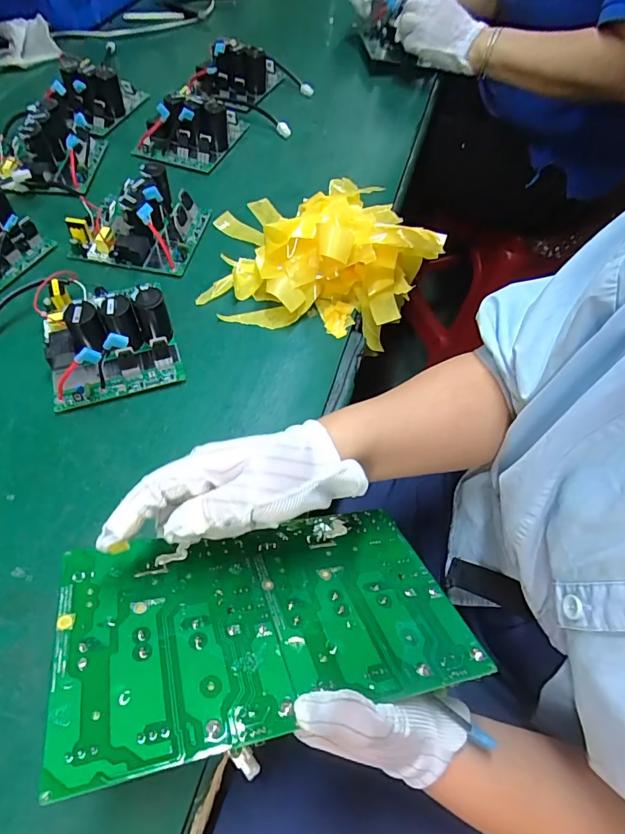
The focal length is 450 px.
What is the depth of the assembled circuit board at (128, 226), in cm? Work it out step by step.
Endpoints: (64, 219), (210, 218)
True size ≈ 16.7 cm
Apparent size = sqrt((210 - 64)^2 + (219 - 218)^2) = 146 px
Distance = focal length * true size / apparent size = 450 * 16.7 / 146 = 51.5 cm
